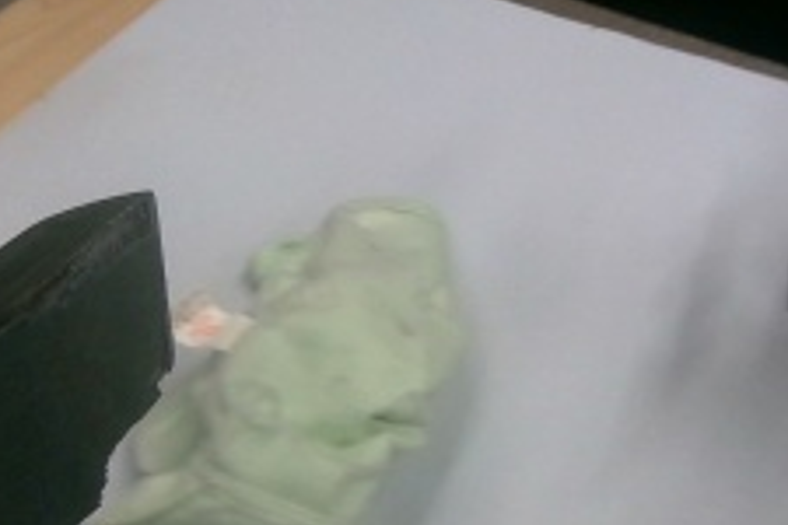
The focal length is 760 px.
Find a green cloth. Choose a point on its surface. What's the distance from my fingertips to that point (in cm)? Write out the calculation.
Where the fingertips would meet: pixel (537, 247), depth ≈ 11.4 cm
Green cloth: pixel (267, 439), depth ≈ 23.1 cm
Ahead = object depth - fingertip depth = 23.1 - 11.4 = 11.7 cm
Right of the fingertips ≈ -7.2 cm
Down from the fingertips ≈ 6.7 cm
Distance = sqrt(ahead^2 + right^2 + down^2) = sqrt(11.7^2 + (-7.2)^2 + 6.7^2) = 15.3 cm
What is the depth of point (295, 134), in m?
0.40
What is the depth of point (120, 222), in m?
0.08
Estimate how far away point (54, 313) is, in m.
0.07
